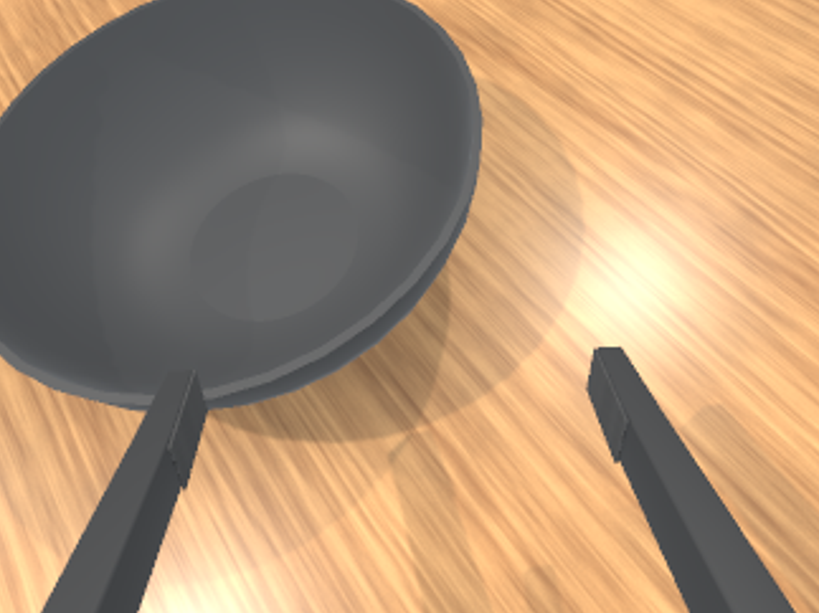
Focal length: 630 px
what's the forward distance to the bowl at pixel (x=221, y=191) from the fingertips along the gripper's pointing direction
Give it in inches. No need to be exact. 6
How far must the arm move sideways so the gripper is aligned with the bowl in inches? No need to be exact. left: 3
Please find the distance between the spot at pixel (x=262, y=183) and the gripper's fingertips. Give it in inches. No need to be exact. 6
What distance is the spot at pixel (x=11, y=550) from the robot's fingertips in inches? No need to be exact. 7
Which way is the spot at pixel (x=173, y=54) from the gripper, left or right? left
